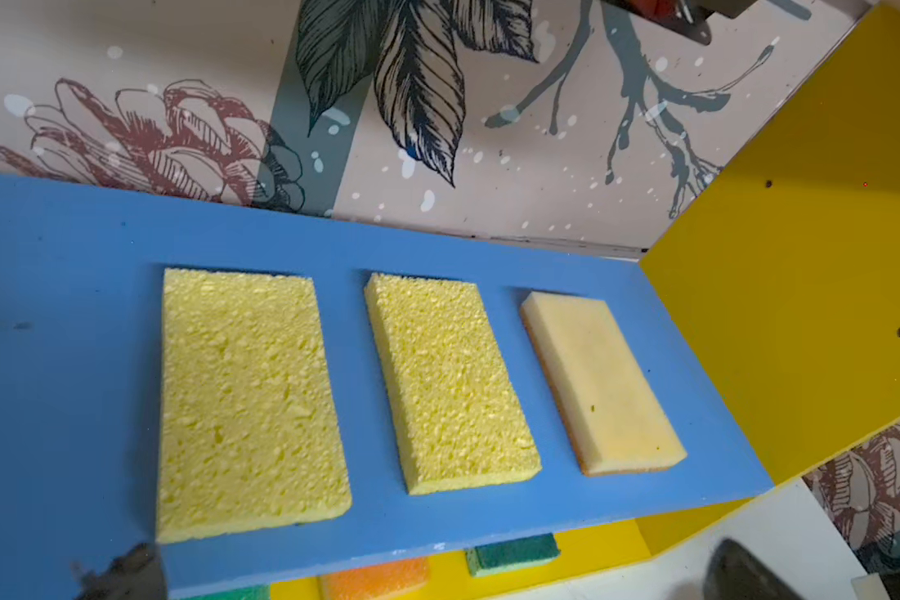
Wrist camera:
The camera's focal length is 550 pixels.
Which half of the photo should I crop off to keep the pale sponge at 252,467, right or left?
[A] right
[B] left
A
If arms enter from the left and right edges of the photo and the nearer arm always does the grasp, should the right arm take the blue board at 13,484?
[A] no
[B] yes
A
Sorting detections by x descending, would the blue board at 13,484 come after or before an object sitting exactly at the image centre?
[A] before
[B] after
B
